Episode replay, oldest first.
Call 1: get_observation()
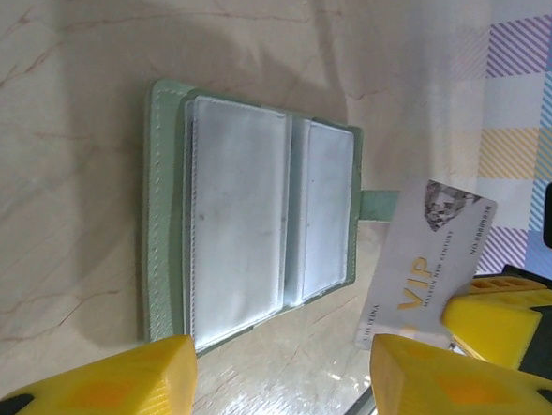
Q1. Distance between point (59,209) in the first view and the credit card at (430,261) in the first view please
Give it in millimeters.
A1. 159

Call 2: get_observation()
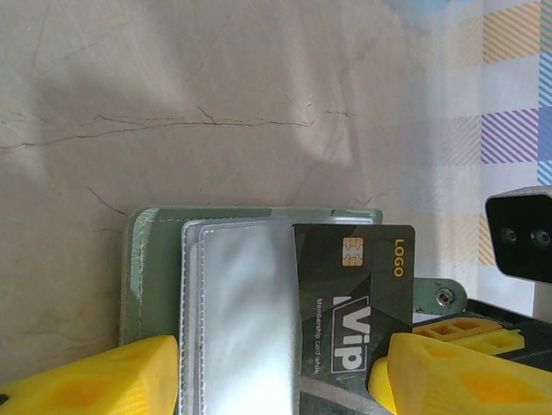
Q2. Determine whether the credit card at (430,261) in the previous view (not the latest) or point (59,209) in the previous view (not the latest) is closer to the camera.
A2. point (59,209) in the previous view (not the latest)

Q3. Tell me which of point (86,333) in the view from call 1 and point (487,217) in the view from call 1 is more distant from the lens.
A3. point (487,217) in the view from call 1

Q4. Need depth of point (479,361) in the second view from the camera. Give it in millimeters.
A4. 72

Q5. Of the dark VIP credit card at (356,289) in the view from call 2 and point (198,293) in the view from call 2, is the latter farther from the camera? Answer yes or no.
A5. No.

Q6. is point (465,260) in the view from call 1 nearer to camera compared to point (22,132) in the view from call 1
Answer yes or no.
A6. No.

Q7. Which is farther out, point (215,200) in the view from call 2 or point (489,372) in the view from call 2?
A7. point (215,200) in the view from call 2

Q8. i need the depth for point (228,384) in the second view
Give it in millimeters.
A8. 108

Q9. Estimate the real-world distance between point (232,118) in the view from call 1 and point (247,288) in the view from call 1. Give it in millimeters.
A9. 73

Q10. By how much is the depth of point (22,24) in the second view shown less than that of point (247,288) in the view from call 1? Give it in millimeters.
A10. 89

